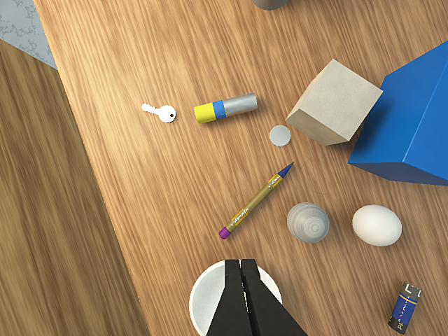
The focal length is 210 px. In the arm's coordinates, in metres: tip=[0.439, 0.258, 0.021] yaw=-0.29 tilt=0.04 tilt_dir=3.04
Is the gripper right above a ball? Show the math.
Ball: pixel (308, 222)
Where the gripper would land: (237, 226)
Error right in the picture ≈ 0.064 m
Error up in the picture ≈ 0.012 m
Picture right, in the arm's axes = (cos(yaw), sin(yaw)) = (cos(-0.29), sin(-0.29)) = (0.958, -0.286)
Picture up, in the arm's axes = (-sin(yaw), cos(yaw)) = (0.286, 0.958)
Move = error right × picture right + error up × picture up = 0.064 × (0.958, -0.286) + 0.012 × (0.286, 0.958) = (0.065, -0.007) m
New position = tip + move = (0.439, 0.258) + (0.065, -0.007) = (0.504, 0.251) m
Distance to move = √(0.065² + (-0.007)²) = 0.065 m
Lined up (within 0.02 m)? 0.065 ≥ 0.02, so no
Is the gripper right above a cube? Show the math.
Cube: pixel (334, 105)
Where the gripper would land: (237, 226)
Error right in the picture ≈ 0.082 m
Error up in the picture ≈ 0.116 m
Picture right, in the arm's axes = (cos(yaw), sin(yaw)) = (cos(-0.29), sin(-0.29)) = (0.958, -0.286)
Picture up, in the arm's axes = (-sin(yaw), cos(yaw)) = (0.286, 0.958)
Move = error right × picture right + error up × picture up = 0.082 × (0.958, -0.286) + 0.116 × (0.286, 0.958) = (0.112, 0.088) m
New position = tip + move = (0.439, 0.258) + (0.112, 0.088) = (0.551, 0.346) m
Distance to move = √(0.112² + 0.088²) = 0.142 m
Lined up (within 0.02 m)? 0.142 ≥ 0.02, so no
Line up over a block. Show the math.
Block: pixel (409, 124)
Where the gripper would land: (237, 226)
Error right in the picture ≈ 0.133 m
Error up in the picture ≈ 0.097 m
Picture right, in the arm's axes = (cos(yaw), sin(yaw)) = (cos(-0.29), sin(-0.29)) = (0.958, -0.286)
Picture up, in the arm's axes = (-sin(yaw), cos(yaw)) = (0.286, 0.958)
Move = error right × picture right + error up × picture up = 0.133 × (0.958, -0.286) + 0.097 × (0.286, 0.958) = (0.155, 0.055) m
New position = tip + move = (0.439, 0.258) + (0.155, 0.055) = (0.594, 0.313) m
Distance to move = √(0.155² + 0.055²) = 0.164 m
Lined up already (within 0.02 m)? 0.164 ≥ 0.02, so no
